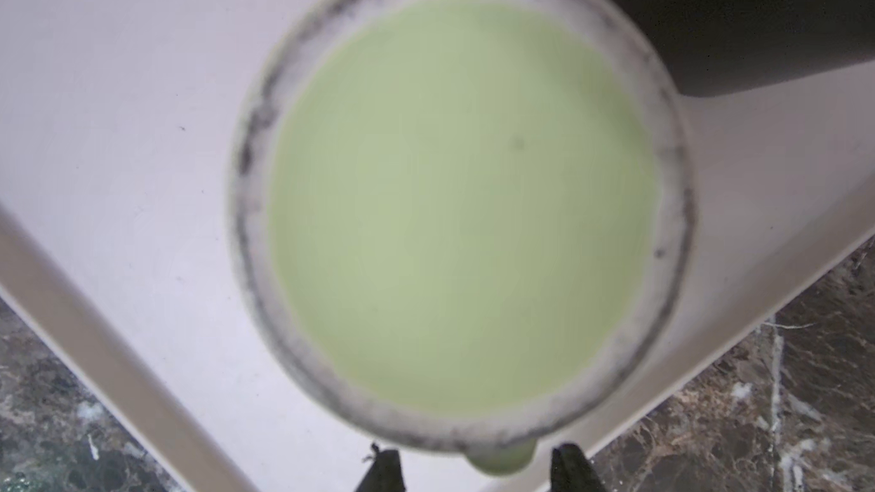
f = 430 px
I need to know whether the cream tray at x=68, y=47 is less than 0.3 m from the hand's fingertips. yes
